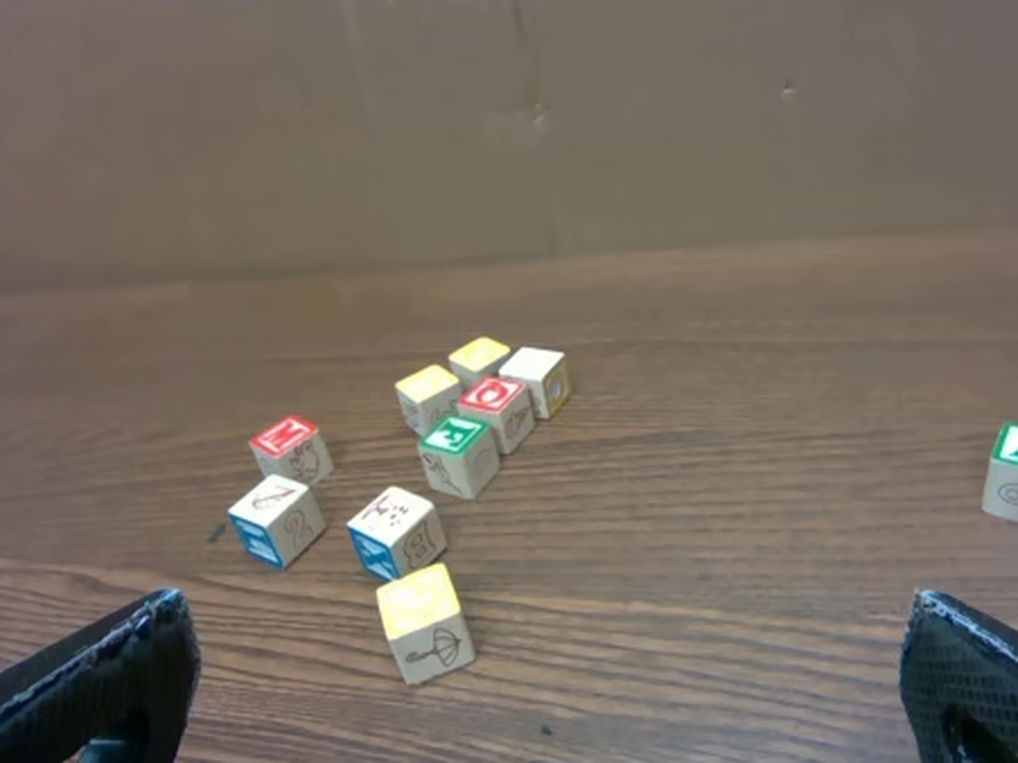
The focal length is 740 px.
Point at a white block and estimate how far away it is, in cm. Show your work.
Position in the image: (533, 366)
Edges: (518, 350), (563, 400)
Apparent size = sqrt((563 - 518)**2 + (400 - 350)**2) = 67 px
Physical size ~ 4.1 cm
Depth = focal length * physical size / apparent size = 740 * 4.1 / 67 = 45.3 cm
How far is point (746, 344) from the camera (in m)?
0.47
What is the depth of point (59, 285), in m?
0.83
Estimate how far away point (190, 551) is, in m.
0.39
